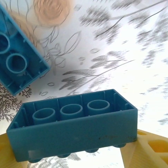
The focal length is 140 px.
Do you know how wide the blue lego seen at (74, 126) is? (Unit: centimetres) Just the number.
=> 3.4
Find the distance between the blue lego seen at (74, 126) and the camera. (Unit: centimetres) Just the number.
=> 6.4
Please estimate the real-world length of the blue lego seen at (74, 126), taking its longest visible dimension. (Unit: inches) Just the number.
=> 2.5
